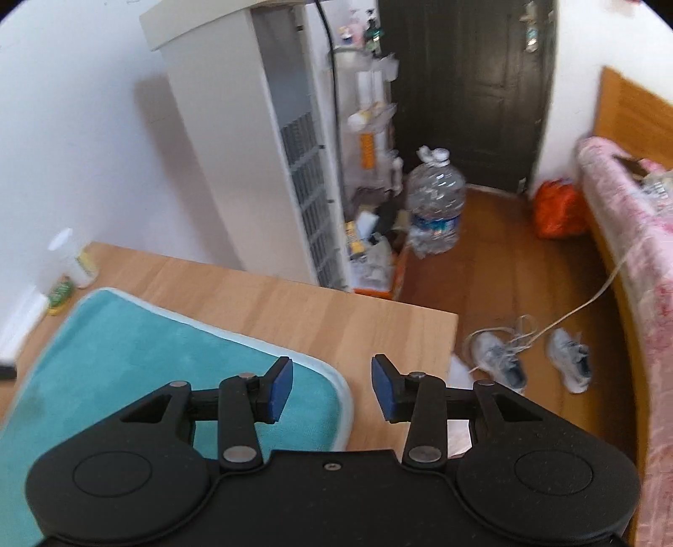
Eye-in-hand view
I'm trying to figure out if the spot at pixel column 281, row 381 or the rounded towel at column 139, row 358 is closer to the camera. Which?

spot at pixel column 281, row 381

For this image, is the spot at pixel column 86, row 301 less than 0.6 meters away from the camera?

yes

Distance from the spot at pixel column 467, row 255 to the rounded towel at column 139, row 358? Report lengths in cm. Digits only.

127.3

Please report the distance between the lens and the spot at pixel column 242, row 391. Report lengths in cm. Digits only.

8.2

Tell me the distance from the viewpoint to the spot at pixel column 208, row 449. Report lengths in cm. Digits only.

15.3

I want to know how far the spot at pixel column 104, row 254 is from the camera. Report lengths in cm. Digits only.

31.2

